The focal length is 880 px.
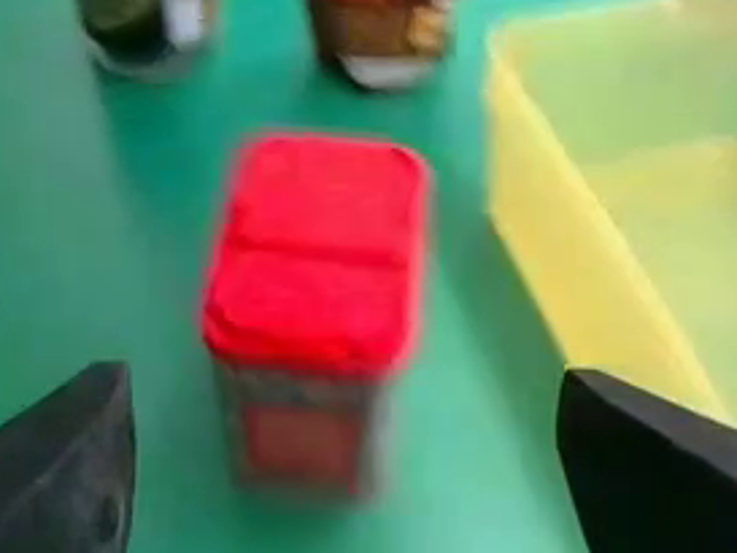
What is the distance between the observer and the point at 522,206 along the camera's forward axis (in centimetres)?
28.6

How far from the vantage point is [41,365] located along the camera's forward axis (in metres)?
0.278

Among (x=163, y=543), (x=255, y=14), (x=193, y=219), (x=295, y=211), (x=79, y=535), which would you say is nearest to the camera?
(x=79, y=535)

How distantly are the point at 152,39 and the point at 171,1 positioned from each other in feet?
0.062

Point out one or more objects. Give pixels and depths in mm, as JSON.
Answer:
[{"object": "tin", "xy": [314, 311], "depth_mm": 179}]

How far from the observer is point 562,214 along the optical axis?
0.257 metres

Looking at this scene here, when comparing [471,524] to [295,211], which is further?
[471,524]

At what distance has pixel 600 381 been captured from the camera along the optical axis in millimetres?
102

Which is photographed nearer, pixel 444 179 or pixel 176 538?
pixel 176 538

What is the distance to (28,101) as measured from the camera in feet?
1.133

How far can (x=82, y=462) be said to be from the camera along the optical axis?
0.082 metres

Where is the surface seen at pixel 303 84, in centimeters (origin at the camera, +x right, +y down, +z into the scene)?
(-2.7, -7.9, 35.8)

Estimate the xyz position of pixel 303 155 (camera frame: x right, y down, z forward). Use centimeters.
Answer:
(-1.5, -2.8, 20.2)

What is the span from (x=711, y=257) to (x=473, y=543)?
13.4cm

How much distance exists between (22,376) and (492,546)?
0.154 m

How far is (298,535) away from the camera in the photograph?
0.834 ft

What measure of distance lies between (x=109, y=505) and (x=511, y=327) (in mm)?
219

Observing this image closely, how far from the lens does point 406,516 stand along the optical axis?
26.0 cm
